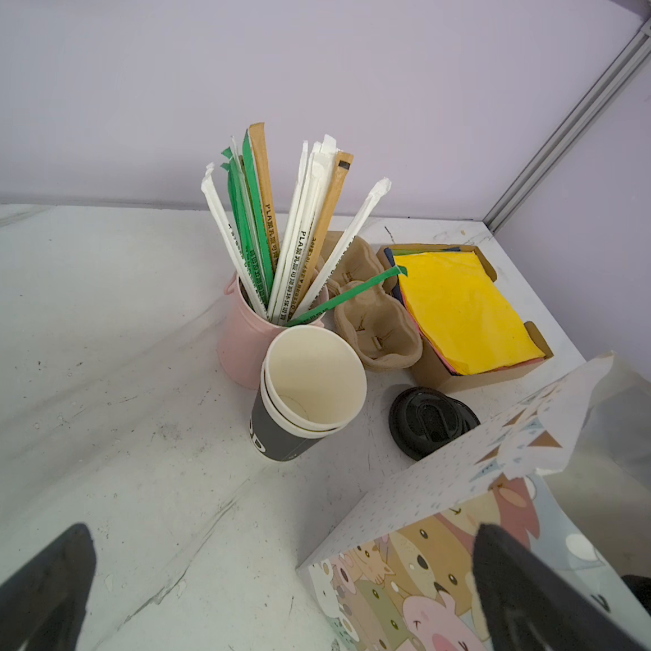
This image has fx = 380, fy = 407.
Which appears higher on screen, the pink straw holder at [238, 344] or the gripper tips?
the pink straw holder at [238, 344]
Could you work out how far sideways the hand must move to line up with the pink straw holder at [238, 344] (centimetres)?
5.3 to the left
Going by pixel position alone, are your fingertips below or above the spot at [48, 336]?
below
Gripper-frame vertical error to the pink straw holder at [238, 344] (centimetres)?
9.6 down
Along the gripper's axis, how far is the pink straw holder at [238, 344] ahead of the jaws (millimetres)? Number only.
276
